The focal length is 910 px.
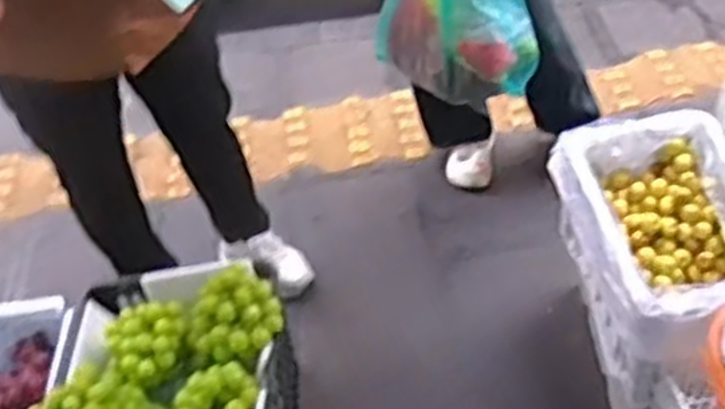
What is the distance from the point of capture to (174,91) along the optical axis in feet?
5.446

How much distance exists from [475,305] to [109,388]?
72.5 centimetres

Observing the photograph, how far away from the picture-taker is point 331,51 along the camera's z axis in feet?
8.207

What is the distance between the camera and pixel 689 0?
2524 millimetres

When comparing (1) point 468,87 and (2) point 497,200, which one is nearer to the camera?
(1) point 468,87

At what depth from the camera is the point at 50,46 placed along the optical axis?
1348 mm

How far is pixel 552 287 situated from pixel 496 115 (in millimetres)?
622

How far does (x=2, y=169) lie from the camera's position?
2.578m

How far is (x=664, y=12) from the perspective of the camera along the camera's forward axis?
2513mm

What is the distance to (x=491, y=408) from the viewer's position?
1.701 m

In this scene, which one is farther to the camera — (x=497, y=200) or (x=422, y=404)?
(x=497, y=200)

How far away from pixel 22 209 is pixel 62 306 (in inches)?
27.51

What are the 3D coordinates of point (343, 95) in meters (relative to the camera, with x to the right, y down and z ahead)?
(-0.048, -0.302, 2.524)

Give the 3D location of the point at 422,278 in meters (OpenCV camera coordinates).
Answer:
(0.132, 0.156, 1.958)

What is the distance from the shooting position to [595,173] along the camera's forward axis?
1.579 metres

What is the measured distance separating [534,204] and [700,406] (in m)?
0.766

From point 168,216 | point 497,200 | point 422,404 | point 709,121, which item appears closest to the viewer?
point 709,121

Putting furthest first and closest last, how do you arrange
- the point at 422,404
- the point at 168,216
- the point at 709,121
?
1. the point at 168,216
2. the point at 422,404
3. the point at 709,121

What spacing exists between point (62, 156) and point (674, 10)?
1742 mm

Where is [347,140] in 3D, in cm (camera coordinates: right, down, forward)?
(-3.4, -16.6, 233.3)

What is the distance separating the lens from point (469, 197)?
2092 millimetres

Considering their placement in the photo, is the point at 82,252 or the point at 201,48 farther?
the point at 82,252

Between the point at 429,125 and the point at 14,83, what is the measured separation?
0.990m
